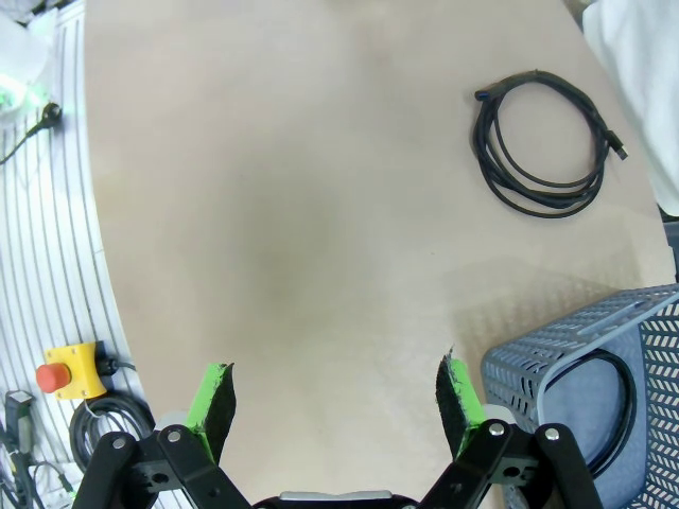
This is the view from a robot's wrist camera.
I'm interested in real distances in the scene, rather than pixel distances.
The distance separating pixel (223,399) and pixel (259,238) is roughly 22.7 cm.
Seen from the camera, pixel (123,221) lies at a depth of 32.8 cm.
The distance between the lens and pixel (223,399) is 11.4 cm.
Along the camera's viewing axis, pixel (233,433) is 31.8 cm out.
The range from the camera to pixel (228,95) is 33.7 cm.
